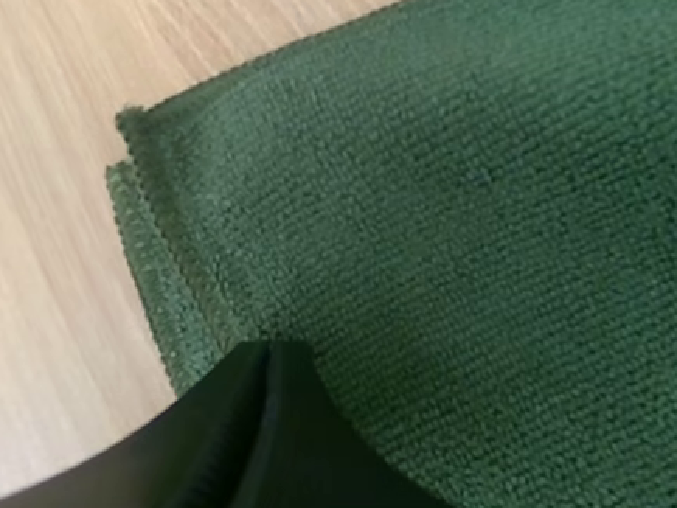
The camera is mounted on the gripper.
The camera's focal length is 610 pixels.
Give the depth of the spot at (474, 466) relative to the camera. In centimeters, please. The spot at (474, 466) sits about 12.3cm away.
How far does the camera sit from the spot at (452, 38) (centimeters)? Approximately 12.8cm.
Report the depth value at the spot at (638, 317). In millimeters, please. Approximately 120mm.
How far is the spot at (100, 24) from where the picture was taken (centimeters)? Looks like 14.2cm.
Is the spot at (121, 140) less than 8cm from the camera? Nope.
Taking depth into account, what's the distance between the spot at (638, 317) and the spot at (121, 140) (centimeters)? Just about 11.9cm.
